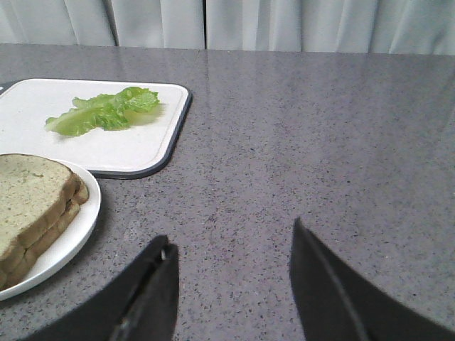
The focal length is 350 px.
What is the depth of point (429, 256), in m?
0.326
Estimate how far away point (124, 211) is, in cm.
37.3
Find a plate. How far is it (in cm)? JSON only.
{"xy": [72, 241], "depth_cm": 33.3}
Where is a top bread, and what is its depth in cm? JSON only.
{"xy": [43, 195], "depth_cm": 33.7}
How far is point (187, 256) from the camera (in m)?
0.327
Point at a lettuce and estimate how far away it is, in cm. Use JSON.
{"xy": [106, 111], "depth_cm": 49.7}
